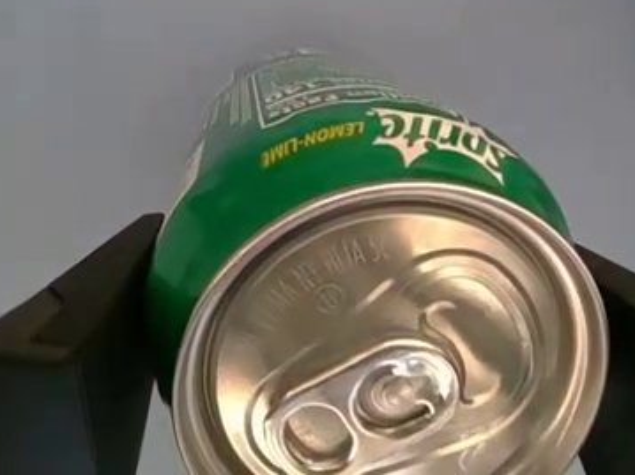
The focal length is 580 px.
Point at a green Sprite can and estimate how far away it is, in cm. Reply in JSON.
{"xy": [379, 316], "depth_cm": 7.0}
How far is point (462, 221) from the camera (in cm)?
6.9
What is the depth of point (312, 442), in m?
0.071
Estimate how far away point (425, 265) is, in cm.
6.9
